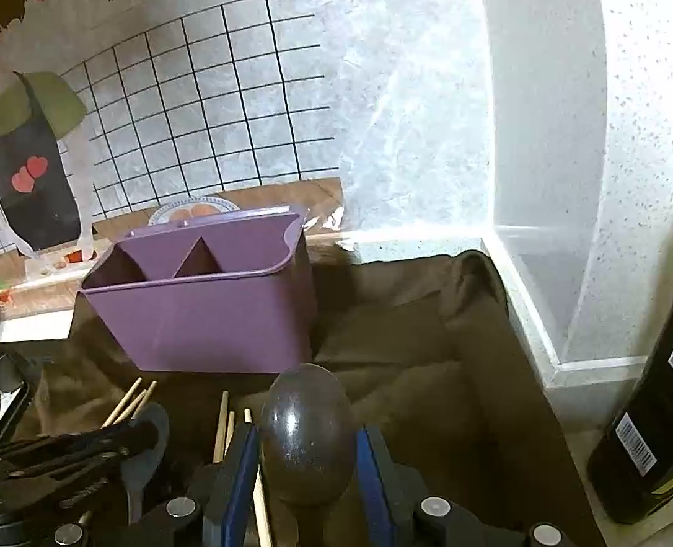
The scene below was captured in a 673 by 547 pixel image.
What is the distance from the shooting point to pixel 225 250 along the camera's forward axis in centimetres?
32.1

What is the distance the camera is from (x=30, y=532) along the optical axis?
8.4cm

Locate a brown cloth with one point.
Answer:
(434,363)

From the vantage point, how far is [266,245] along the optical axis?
314 mm

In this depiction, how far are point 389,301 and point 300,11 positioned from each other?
0.920ft

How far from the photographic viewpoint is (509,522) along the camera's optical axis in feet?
0.549

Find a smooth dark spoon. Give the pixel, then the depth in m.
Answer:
(307, 437), 0.112 m

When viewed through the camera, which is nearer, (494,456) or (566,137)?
(566,137)

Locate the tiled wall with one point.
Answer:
[217, 102]

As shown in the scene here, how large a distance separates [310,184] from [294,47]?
0.138 metres

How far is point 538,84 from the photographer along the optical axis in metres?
0.204

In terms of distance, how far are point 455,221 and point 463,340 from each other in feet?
0.520

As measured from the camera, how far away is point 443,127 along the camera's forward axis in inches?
12.98

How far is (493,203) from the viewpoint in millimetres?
357

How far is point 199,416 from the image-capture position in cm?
26.5

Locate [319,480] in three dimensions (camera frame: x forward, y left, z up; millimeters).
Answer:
(107, 5, -65)

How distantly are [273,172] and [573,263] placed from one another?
0.280 metres

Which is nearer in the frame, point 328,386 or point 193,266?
point 328,386

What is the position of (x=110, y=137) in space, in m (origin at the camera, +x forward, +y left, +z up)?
(0.349, 0.241, 0.161)

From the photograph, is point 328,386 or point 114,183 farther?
point 114,183
